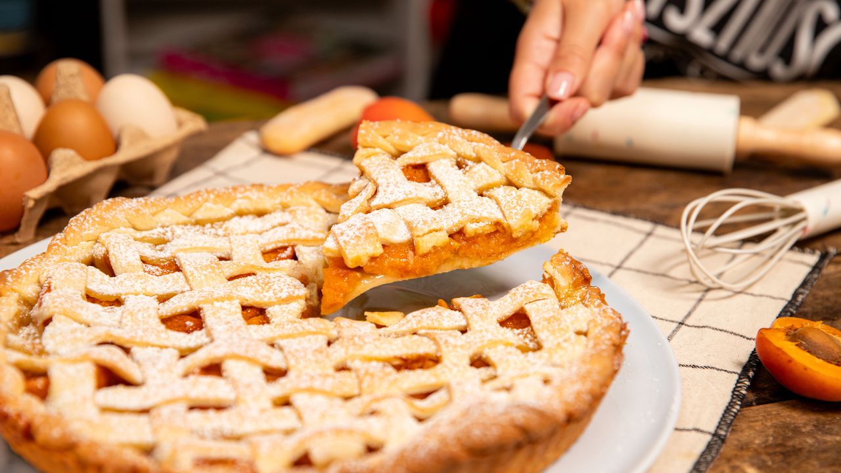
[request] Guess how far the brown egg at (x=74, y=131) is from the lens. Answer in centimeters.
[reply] 64.8
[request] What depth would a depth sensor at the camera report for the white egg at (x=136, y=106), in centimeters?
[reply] 68.7
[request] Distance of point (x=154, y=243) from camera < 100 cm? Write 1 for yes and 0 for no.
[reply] 1
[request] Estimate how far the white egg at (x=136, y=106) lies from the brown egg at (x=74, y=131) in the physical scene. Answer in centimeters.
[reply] 5.0
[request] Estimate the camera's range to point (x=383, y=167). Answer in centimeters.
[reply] 58.0
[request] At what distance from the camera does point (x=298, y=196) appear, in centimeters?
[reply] 59.5
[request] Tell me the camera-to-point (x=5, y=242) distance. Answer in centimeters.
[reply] 62.3
